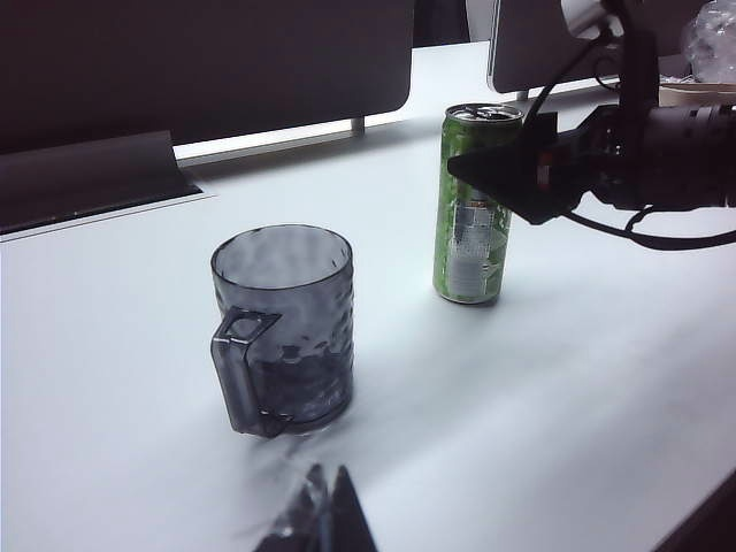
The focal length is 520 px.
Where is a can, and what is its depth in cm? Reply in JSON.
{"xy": [472, 238], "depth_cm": 37.0}
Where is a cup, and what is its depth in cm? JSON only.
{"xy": [282, 342], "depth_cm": 26.0}
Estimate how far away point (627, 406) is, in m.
0.316
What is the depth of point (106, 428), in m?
0.303
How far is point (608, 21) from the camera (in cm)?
28.8
